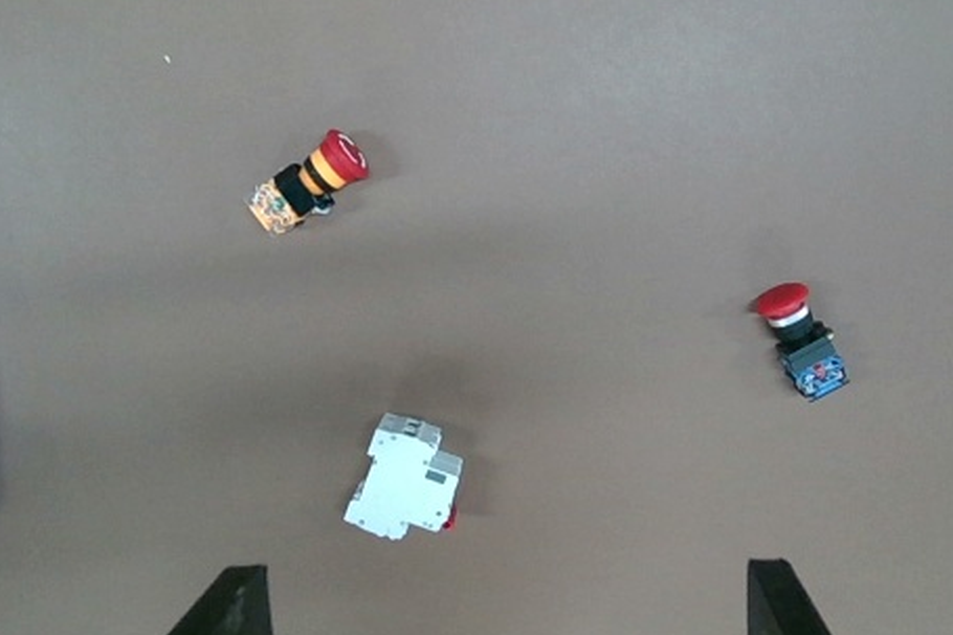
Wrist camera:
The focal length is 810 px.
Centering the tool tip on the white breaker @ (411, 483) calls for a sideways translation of ninety millimetres left.
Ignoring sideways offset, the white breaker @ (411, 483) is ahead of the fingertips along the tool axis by three hundred eighty-eight millimetres.
